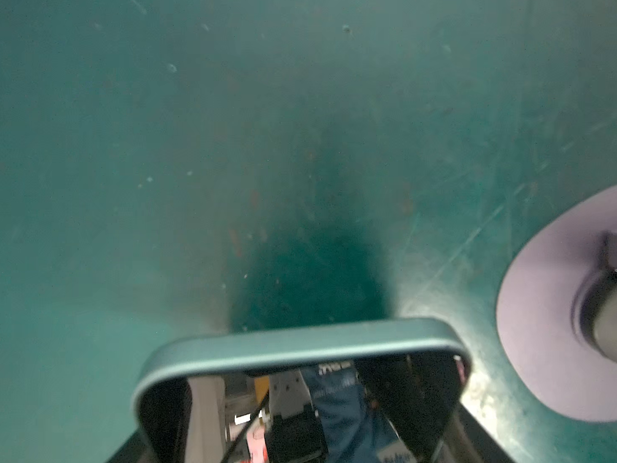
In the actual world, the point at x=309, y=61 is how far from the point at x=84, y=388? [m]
0.156 metres
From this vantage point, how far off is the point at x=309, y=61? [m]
Maybe 0.092 metres.
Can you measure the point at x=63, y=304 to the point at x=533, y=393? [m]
It's about 0.190 metres.
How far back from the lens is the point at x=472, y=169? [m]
0.096 metres.
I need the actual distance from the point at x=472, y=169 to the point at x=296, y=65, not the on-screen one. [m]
About 0.067 metres apart.
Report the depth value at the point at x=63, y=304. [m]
Looks like 0.115 metres.
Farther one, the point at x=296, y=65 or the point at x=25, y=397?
The point at x=25, y=397 is further.
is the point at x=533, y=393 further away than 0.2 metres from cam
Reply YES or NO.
NO.
